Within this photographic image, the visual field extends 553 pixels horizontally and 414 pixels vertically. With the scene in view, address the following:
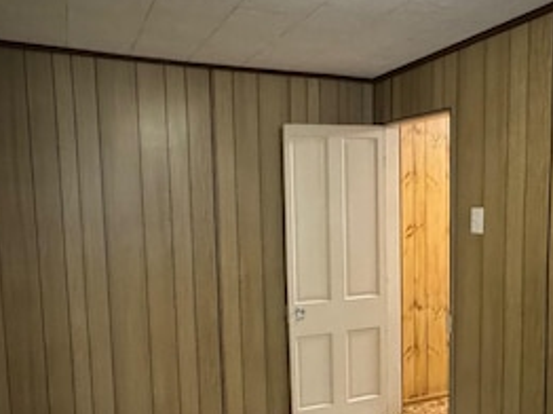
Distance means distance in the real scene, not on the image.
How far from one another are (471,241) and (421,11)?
1209 millimetres

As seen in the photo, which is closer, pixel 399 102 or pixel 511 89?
pixel 511 89

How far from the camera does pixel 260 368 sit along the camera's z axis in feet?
11.6

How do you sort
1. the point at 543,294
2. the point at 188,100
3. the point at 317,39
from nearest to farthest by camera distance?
the point at 543,294, the point at 317,39, the point at 188,100

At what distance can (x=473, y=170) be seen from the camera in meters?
2.83

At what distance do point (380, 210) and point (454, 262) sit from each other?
0.78 metres

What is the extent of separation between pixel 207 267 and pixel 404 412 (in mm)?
1901

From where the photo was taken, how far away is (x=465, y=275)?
2905 mm

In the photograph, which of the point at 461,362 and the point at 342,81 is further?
the point at 342,81

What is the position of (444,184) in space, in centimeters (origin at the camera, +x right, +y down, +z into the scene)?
(138, -16, 429)

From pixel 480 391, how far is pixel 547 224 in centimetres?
102

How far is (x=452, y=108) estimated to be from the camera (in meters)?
3.00

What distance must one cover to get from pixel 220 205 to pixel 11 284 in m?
1.28

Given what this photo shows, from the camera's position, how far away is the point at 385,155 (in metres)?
3.68

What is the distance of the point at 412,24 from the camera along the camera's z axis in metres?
2.64

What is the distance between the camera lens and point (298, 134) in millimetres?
3504

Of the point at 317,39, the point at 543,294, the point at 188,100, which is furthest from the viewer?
the point at 188,100

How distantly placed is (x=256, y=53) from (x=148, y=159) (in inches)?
35.3

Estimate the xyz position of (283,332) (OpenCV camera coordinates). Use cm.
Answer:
(7, 88, 360)

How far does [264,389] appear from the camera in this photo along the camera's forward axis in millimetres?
3544

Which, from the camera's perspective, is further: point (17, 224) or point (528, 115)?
point (17, 224)

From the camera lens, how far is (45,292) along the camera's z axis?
10.3 feet

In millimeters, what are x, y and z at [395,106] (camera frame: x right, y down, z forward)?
(804, -642, 3559)
